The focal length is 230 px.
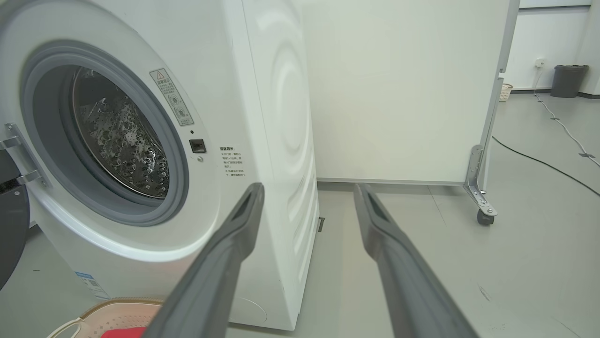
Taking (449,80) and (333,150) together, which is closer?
(449,80)

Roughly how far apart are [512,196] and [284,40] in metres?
1.03

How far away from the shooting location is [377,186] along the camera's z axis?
1062mm

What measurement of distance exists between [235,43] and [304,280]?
0.55 m

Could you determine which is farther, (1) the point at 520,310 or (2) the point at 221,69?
(1) the point at 520,310

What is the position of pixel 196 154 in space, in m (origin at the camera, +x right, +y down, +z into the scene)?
(-0.153, -0.050, 0.346)

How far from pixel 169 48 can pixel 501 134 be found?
2002mm

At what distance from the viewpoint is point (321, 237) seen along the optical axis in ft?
2.66

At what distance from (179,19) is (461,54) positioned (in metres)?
0.80

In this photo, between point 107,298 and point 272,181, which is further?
point 107,298

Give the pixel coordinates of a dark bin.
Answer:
[567, 80]

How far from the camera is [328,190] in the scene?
1.09 meters

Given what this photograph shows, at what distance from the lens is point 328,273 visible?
67.8 cm

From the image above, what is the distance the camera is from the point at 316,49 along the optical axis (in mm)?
779

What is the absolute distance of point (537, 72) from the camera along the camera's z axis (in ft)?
8.29

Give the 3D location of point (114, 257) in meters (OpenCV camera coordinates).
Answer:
(-0.402, 0.152, 0.497)

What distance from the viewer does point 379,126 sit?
85.0cm

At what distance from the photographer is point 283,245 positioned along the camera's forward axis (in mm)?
438
